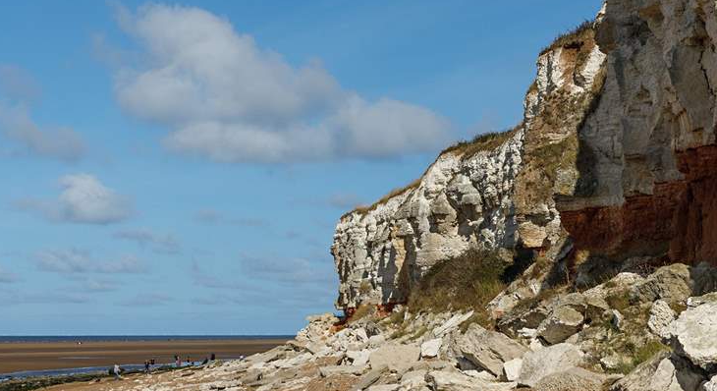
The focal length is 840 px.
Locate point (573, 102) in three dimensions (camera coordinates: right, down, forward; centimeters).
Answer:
(749, -323, 2915)

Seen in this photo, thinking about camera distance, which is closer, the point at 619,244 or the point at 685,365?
the point at 685,365

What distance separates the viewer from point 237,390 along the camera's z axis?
28966 millimetres

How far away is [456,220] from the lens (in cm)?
4137

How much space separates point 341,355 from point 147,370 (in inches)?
1058

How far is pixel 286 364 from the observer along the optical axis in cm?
3468

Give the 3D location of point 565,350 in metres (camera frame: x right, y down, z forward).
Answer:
(4.15, 3.10, 16.57)

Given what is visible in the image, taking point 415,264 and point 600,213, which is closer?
point 600,213

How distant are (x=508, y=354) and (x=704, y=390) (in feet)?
25.9

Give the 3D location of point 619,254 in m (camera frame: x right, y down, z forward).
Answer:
(7.63, 1.74, 24.24)

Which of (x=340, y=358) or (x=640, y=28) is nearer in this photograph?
(x=640, y=28)

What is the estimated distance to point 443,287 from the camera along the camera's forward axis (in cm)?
3674

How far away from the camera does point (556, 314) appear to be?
63.2 ft

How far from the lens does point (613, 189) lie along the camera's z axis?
82.7ft

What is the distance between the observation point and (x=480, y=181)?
39808 millimetres

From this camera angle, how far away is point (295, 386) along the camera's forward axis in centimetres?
2614

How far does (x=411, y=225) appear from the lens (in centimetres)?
4432

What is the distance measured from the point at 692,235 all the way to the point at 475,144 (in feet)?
70.3

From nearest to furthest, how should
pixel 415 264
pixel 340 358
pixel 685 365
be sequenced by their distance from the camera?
pixel 685 365, pixel 340 358, pixel 415 264

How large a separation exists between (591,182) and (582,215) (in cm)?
107

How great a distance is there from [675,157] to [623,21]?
18.5ft

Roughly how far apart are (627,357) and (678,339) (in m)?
5.23

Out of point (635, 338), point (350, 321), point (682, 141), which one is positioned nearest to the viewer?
point (635, 338)
